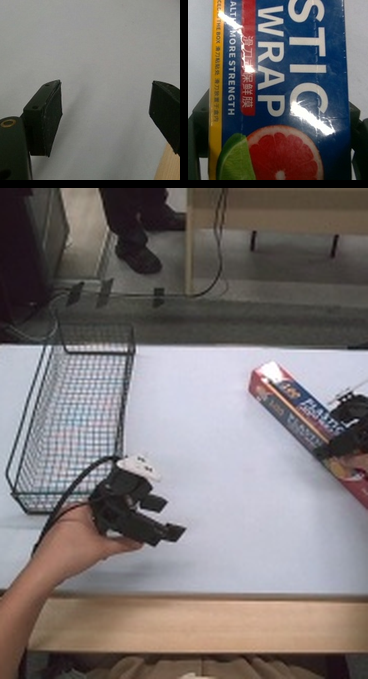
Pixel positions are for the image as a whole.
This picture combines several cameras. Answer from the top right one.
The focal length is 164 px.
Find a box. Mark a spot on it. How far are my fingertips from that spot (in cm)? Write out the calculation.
Where the fingertips would meet: pixel (272, 99), depth ~ 11.2 cm
Box: pixel (281, 93), depth ~ 5.9 cm
Ahead = object depth - fingertip depth = 5.9 - 11.2 = -5.3 cm
Right of the fingertips ~ -0.1 cm
Down from the fingertips ~ -0.5 cm
Distance = sqrt(ahead**2 + right**2 + down**2) = sqrt((-5.3)**2 + (-0.1)**2 + (-0.5)**2) = 5.3 cm
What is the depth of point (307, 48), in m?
0.06
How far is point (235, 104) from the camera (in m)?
0.06
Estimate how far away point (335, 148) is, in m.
0.06
